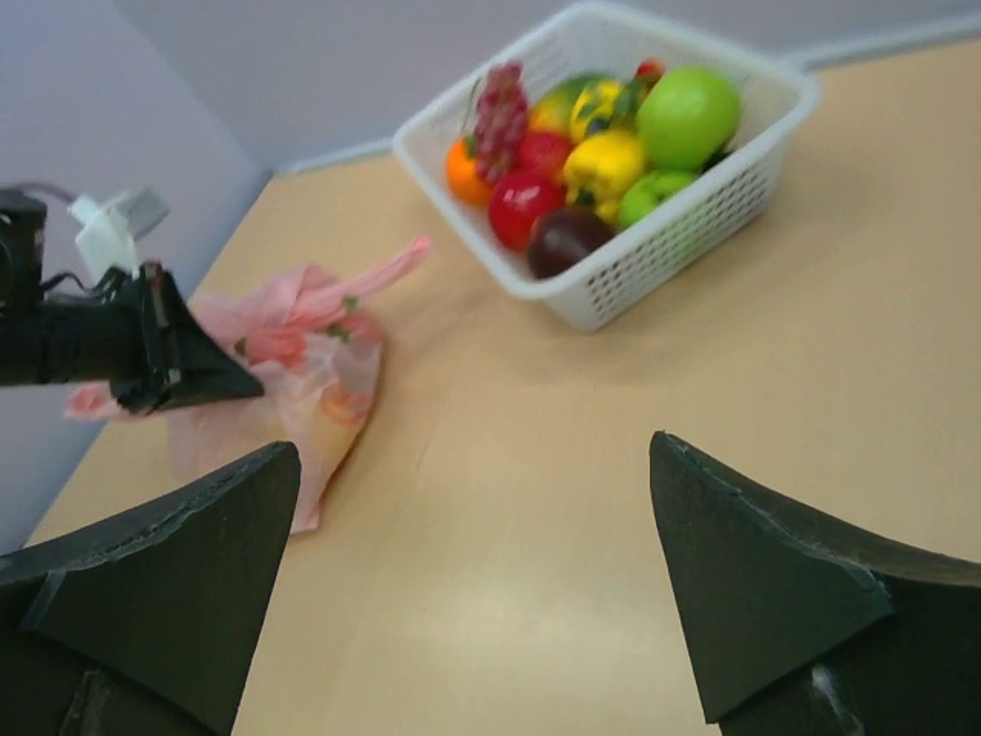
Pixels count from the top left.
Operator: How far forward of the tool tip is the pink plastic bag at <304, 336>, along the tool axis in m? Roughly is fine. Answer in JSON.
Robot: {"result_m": 0.28}
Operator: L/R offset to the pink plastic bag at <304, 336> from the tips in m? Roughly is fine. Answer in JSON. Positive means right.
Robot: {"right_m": -0.16}
